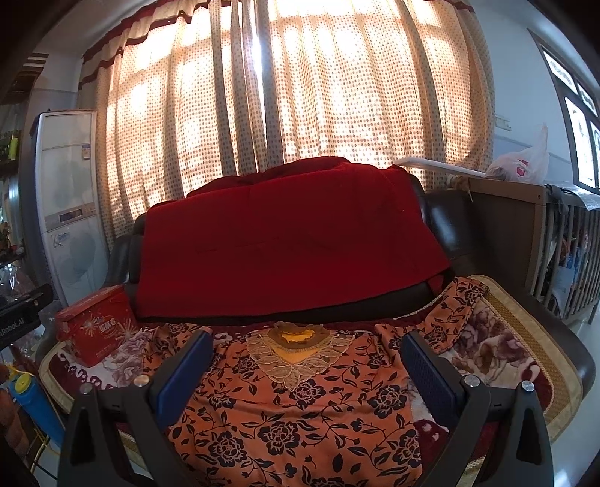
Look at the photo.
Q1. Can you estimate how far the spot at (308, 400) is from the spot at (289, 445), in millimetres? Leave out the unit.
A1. 106

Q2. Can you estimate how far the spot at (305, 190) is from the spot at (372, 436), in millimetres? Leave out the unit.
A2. 736

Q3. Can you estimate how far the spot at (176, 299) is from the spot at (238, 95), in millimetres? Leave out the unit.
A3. 913

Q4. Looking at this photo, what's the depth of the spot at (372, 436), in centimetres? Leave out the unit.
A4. 29.3

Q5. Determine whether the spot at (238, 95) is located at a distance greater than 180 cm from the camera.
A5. Nope

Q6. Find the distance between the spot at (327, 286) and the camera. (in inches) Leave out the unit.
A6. 28.7

